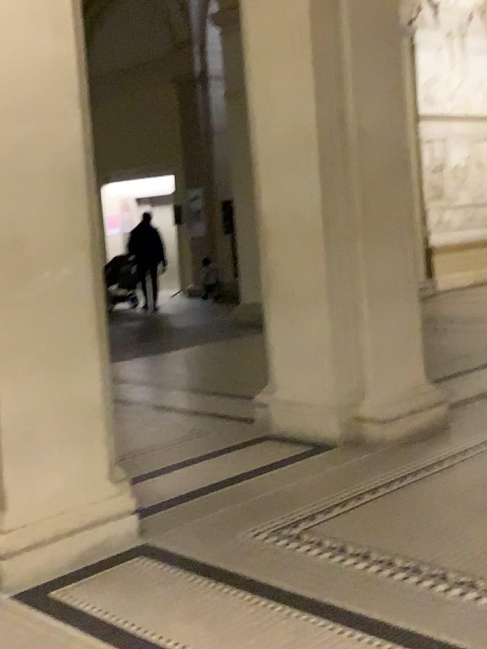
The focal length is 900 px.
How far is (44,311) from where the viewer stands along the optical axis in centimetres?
391

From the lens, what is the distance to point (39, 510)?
3.90 metres

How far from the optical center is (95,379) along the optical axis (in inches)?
161

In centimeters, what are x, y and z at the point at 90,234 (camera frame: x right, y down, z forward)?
(-69, -40, 403)

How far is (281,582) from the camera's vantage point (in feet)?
11.7

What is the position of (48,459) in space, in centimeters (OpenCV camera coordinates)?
(-84, 58, 392)

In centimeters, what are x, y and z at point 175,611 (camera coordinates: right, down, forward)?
(-25, 103, 336)

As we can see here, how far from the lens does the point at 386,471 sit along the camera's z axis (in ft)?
15.9

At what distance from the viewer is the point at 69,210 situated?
3940 mm

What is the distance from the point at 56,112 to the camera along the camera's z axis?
389cm

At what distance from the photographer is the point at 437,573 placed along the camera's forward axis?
11.7ft

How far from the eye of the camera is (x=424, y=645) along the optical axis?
9.86ft
